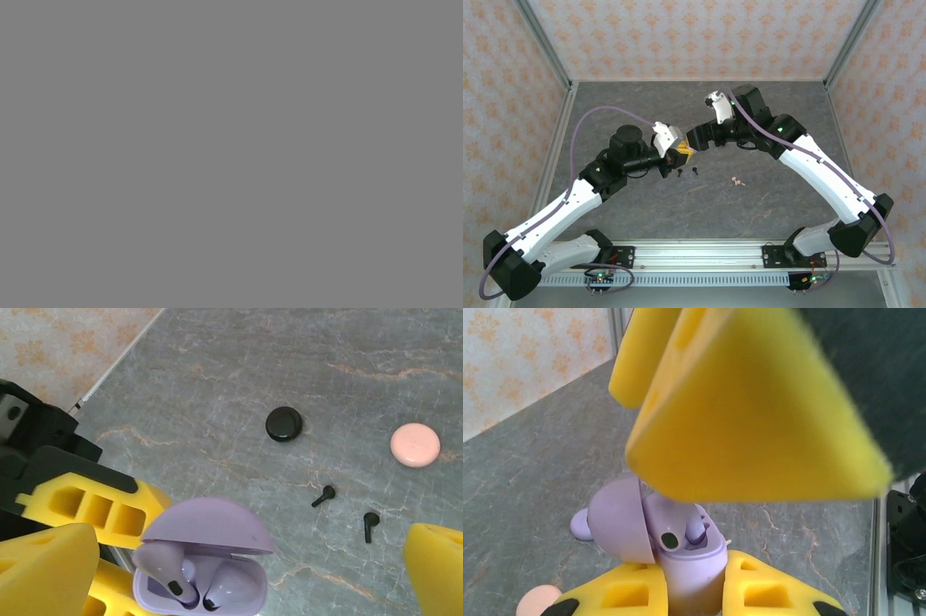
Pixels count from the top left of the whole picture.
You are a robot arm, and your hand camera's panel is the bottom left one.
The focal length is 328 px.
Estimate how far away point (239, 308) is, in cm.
56.9
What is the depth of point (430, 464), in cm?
35.8
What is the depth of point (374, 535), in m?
0.352
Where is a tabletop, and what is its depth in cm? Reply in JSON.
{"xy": [380, 317], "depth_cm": 45.4}
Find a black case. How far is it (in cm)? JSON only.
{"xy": [284, 423], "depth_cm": 42.6}
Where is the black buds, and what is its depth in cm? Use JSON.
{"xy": [326, 495], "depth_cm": 38.0}
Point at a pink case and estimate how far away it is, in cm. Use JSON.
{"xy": [414, 445], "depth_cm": 35.4}
